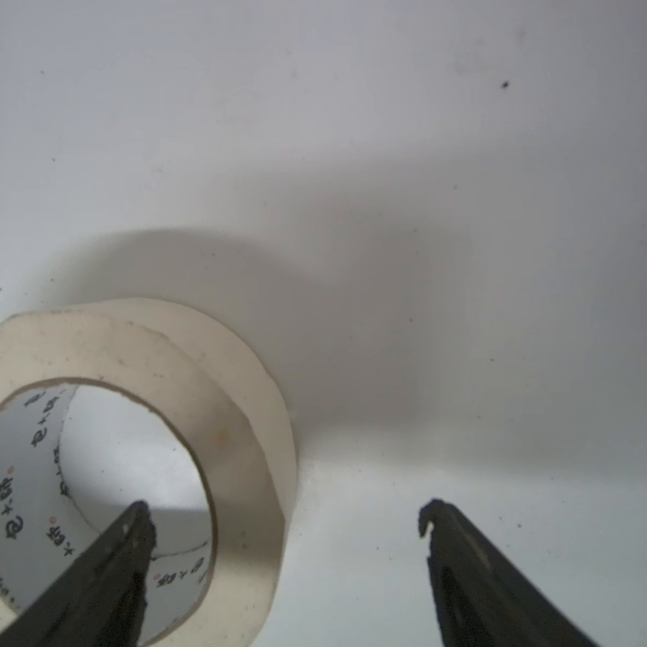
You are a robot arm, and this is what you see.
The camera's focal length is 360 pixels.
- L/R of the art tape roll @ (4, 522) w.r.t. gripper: Left.
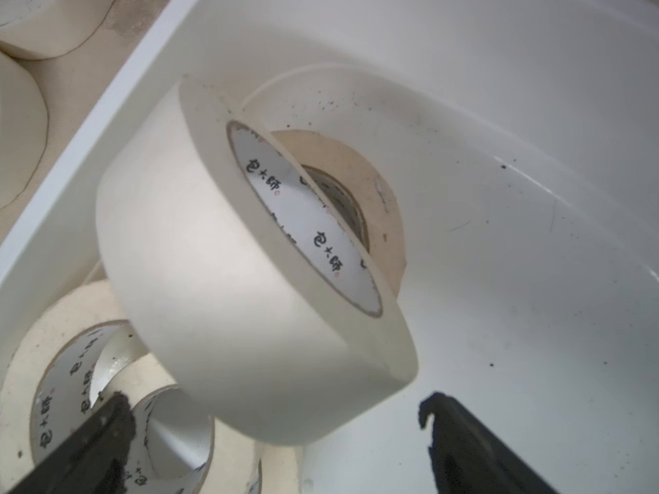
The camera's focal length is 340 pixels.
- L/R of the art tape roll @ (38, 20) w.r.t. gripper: Left.
